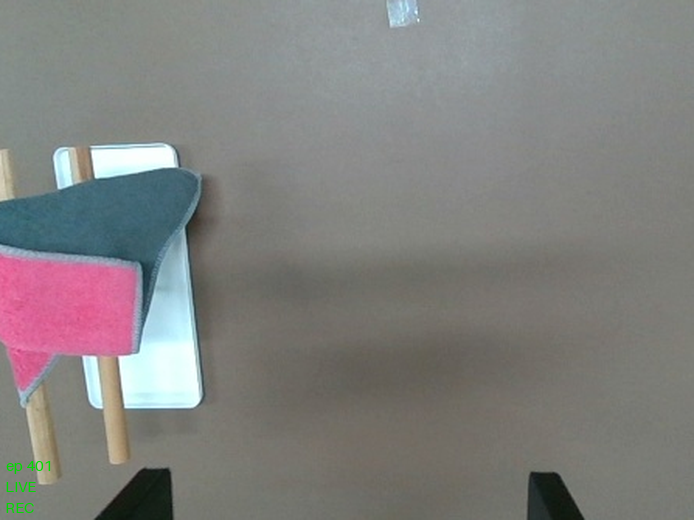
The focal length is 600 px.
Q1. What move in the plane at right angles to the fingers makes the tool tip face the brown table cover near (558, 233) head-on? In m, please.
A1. right: 0.151m; up: 0.050m

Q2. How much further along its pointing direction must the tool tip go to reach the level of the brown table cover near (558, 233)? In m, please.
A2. approximately 0.352m

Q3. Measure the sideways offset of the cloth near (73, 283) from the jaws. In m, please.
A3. left: 0.205m

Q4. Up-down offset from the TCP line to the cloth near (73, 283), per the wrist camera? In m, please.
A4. up: 0.022m

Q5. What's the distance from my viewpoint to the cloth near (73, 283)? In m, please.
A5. approximately 0.405m

